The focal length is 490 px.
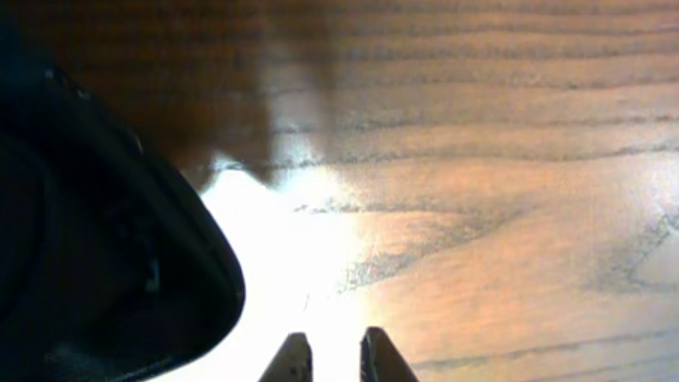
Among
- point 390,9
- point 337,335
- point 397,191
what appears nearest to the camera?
point 390,9

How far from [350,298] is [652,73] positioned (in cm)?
9.6

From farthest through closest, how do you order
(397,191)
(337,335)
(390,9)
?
(337,335), (397,191), (390,9)

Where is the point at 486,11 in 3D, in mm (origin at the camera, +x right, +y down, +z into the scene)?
(31, -37, 102)

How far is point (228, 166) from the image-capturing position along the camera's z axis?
0.107 metres

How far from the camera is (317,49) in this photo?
0.320ft

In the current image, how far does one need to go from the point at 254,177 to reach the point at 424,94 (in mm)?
42

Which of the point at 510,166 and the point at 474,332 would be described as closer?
the point at 510,166

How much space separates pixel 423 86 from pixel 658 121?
0.229 feet

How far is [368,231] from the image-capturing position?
126 mm

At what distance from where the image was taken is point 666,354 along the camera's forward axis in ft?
0.643

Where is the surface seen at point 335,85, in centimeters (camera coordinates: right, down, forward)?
(-0.1, -2.2, 10.3)

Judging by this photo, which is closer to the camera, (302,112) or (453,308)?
(302,112)

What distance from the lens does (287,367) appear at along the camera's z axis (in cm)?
7.6

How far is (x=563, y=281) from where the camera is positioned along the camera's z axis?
155 millimetres

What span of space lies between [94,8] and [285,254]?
0.068 metres

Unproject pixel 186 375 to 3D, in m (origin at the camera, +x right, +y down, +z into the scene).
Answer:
(-0.043, 0.052, 0.137)

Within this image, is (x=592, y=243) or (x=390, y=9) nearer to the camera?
(x=390, y=9)

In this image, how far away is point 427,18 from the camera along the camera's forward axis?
0.327 feet

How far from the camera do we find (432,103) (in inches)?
4.34

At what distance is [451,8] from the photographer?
10.0 centimetres

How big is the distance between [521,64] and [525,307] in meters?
0.083

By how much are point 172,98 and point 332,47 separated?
0.033 meters
